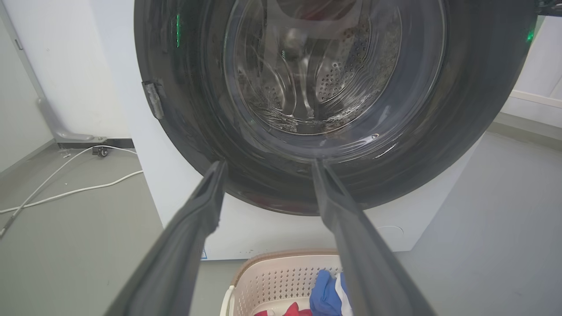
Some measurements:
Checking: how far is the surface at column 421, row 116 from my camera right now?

Roughly 32 centimetres from the viewpoint.

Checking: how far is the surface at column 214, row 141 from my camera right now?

Roughly 32 centimetres from the viewpoint.

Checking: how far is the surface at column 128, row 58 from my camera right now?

Roughly 27 centimetres from the viewpoint.

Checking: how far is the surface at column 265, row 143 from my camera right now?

Roughly 36 centimetres from the viewpoint.

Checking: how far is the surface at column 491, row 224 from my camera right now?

Roughly 67 centimetres from the viewpoint.

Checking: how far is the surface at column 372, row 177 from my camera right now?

Roughly 36 centimetres from the viewpoint.

